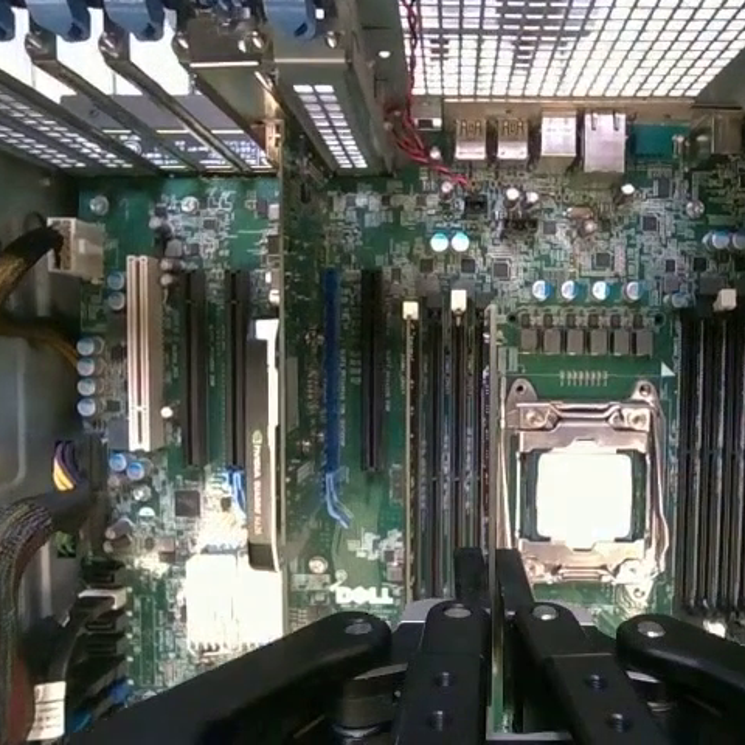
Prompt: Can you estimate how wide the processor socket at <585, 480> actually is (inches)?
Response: 2.7 in

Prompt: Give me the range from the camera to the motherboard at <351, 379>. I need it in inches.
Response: 11.0 in

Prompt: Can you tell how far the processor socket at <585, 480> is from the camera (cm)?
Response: 27.4 cm

